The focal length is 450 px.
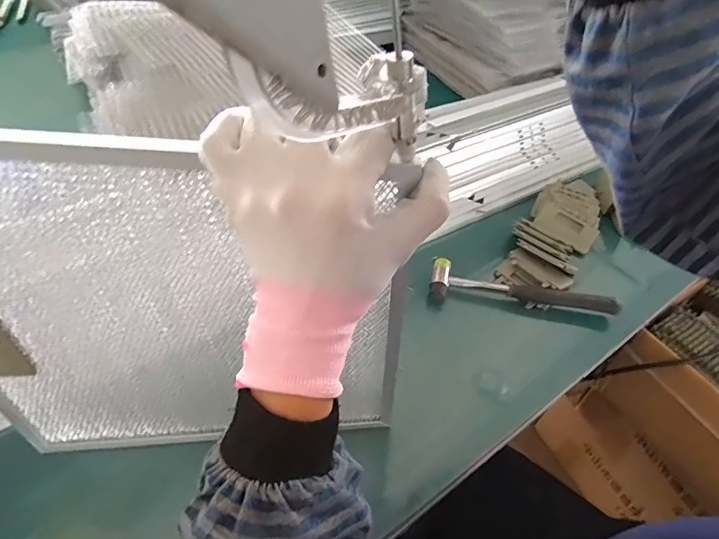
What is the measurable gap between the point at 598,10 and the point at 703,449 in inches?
23.78

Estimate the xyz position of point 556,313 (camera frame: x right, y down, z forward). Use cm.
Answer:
(25.6, 5.7, 56.8)

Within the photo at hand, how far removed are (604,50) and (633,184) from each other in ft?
0.215

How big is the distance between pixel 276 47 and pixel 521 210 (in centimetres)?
63.3

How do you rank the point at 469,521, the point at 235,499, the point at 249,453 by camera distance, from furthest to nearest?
1. the point at 469,521
2. the point at 249,453
3. the point at 235,499

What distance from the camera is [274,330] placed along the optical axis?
0.234 metres

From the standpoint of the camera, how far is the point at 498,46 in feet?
2.647

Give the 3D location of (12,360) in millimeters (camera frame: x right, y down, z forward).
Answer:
(-264, 70, 372)

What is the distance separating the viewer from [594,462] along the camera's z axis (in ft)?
2.868

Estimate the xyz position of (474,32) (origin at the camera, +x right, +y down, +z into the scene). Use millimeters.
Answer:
(218, -445, 834)

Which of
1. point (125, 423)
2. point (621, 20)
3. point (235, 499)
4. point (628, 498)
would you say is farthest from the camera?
point (628, 498)

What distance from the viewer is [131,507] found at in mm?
1106

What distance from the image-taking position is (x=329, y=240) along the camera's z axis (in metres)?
0.207

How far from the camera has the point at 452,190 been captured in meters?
0.689

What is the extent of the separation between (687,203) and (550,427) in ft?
2.706

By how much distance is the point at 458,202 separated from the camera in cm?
68.7

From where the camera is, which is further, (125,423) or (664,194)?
(125,423)

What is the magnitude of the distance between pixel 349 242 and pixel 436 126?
543mm

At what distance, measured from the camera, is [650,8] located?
0.553ft

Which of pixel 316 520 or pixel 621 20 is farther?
pixel 316 520

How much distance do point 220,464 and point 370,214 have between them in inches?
5.82

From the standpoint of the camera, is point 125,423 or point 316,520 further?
point 125,423

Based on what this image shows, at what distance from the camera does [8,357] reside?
0.369 metres
